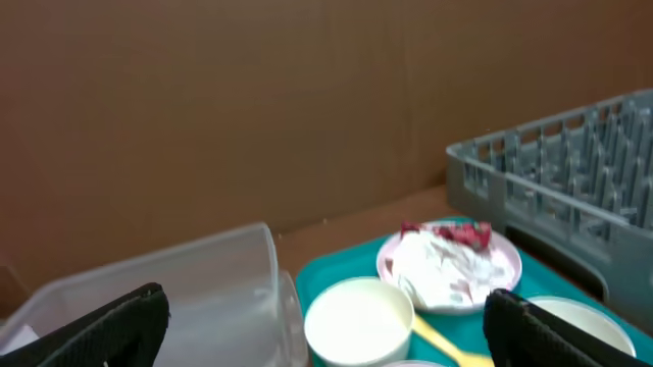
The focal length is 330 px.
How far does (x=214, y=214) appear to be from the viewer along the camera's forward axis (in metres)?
0.644

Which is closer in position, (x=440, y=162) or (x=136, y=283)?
(x=136, y=283)

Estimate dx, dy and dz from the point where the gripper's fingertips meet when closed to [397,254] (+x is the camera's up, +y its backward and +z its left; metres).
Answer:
(-0.062, -0.364, -0.099)

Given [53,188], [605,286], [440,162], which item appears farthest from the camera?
[440,162]

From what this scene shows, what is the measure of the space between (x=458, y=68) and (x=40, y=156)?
765 mm

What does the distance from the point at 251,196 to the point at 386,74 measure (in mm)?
345

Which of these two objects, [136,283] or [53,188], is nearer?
[136,283]

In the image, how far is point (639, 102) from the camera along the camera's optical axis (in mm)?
682

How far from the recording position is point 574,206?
0.381 meters

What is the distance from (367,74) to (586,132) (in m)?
0.461

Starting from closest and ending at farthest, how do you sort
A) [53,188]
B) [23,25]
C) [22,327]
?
[22,327], [23,25], [53,188]

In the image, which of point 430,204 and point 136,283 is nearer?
point 136,283

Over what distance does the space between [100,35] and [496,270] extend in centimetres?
67.6

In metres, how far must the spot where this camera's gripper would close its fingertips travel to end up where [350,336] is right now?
0.322

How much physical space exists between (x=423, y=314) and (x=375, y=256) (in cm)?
14.1

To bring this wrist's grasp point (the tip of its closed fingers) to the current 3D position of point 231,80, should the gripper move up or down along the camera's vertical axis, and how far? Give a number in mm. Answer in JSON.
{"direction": "up", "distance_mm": 215}

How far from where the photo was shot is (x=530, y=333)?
75 millimetres

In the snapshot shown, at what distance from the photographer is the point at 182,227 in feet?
2.105

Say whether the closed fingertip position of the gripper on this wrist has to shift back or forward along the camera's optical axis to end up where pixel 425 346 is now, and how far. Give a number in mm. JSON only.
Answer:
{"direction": "forward", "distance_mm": 269}

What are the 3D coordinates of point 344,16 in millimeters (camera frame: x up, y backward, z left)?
(290, -568, -30)

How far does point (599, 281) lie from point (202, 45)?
63.7cm

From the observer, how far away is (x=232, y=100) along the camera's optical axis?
58.0cm

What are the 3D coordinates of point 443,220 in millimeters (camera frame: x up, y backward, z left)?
(-62, -578, -203)

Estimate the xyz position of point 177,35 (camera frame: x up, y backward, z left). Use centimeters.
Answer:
(24.2, -52.9, 24.1)

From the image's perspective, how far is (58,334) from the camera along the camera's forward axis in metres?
0.064

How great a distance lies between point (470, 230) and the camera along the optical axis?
457 millimetres

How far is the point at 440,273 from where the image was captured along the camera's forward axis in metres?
0.421
